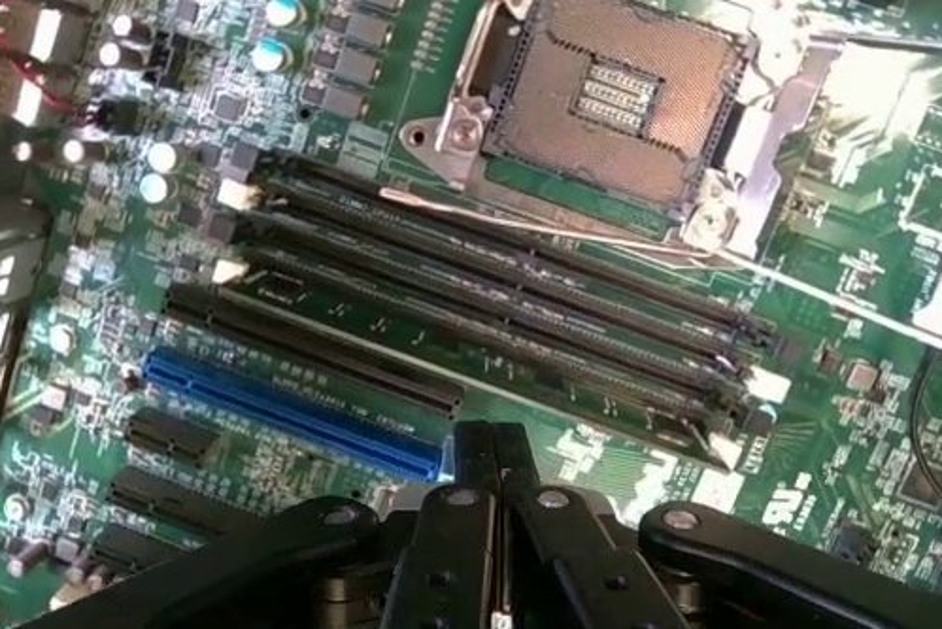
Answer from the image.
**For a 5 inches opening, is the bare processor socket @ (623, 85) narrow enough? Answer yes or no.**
yes

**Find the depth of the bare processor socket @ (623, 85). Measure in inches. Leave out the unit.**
7.9

